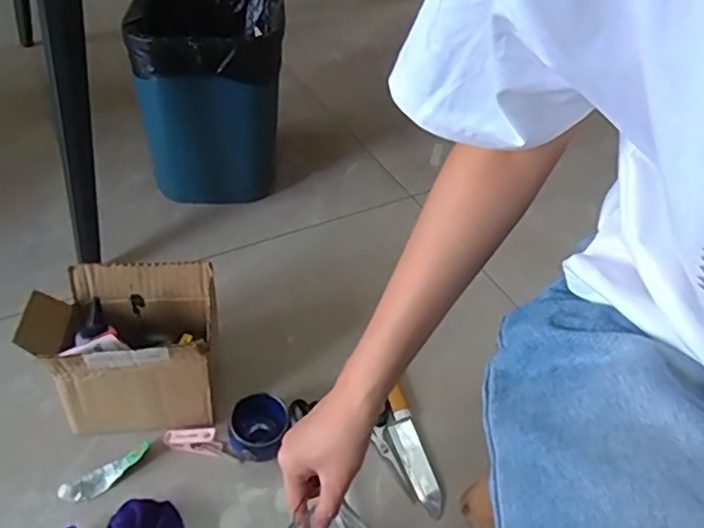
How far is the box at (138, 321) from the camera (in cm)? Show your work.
Endpoints: (13, 342), (214, 342)
Actual size ≈ 20.7 cm
Apparent size = 214 - 13 = 201 px
Focal length ≈ 610 px
Distance from the camera = focal length · actual size / apparent size = 610 · 20.7 / 201 = 62.8 cm
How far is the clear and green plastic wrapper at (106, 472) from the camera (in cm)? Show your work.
Endpoints: (57, 497), (150, 447)
Actual size ≈ 10.2 cm
Apparent size = √((150 - 57)² + (497 - 447)²) = 106 px
Distance from the camera = focal length · actual size / apparent size = 610 · 10.2 / 106 = 58.7 cm
